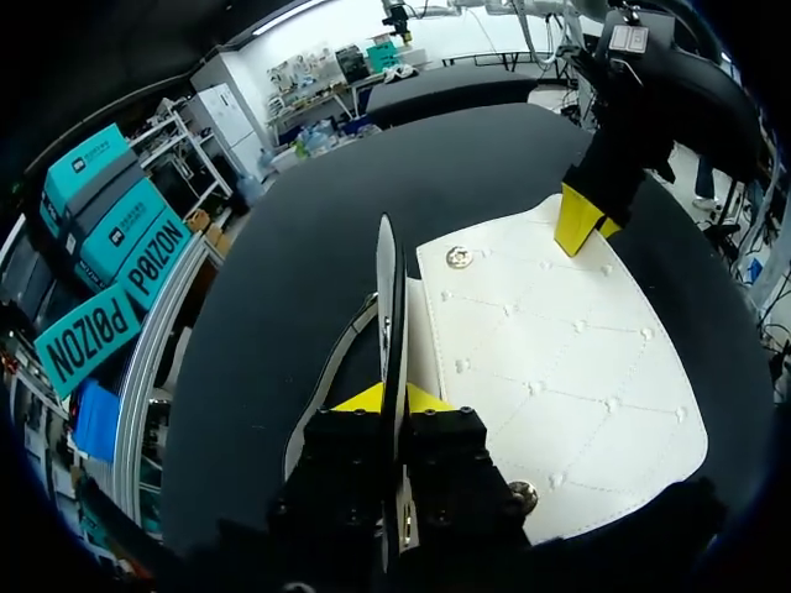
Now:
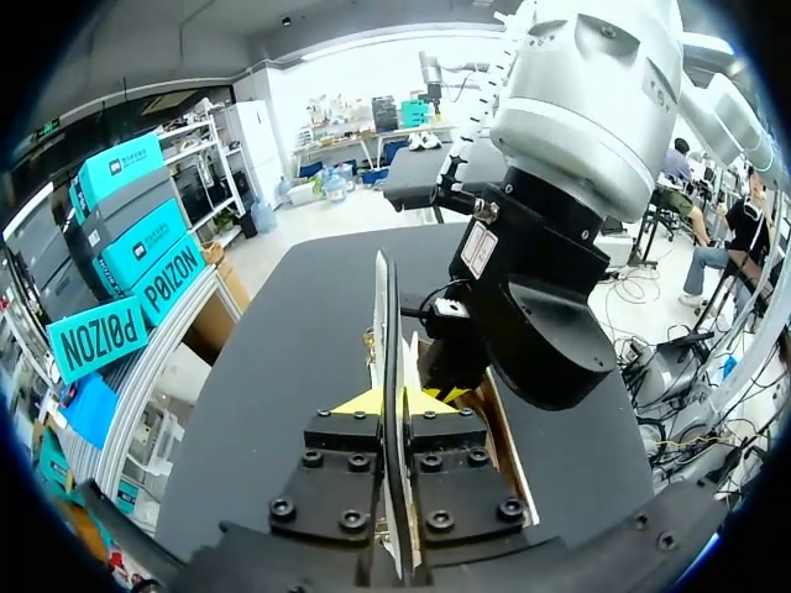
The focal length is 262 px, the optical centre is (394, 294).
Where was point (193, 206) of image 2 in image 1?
[177, 201]
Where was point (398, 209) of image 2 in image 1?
[386, 128]
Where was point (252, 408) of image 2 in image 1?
[240, 348]
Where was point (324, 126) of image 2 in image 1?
[293, 91]
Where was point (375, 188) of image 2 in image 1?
[359, 136]
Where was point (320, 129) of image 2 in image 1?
[290, 94]
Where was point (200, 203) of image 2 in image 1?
[184, 196]
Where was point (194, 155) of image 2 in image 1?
[167, 153]
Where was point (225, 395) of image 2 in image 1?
[210, 346]
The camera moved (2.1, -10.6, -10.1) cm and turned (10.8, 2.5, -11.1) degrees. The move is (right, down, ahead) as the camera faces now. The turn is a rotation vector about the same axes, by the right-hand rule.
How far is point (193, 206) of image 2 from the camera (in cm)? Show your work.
In image 1: (177, 201)
Lens distortion: too large to triangulate
Depth ≈ 256.6 cm
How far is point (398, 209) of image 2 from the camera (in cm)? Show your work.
In image 1: (386, 128)
Lens distortion: too large to triangulate
Depth ≈ 108.4 cm
